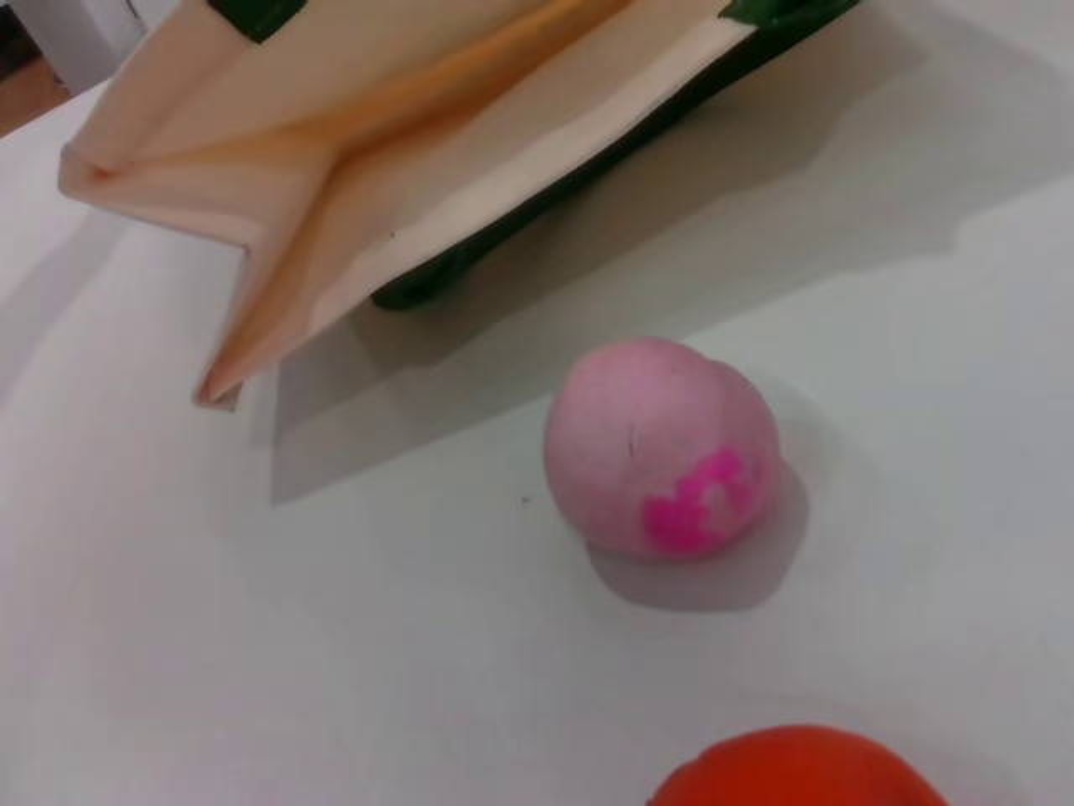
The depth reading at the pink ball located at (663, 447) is 10 inches.
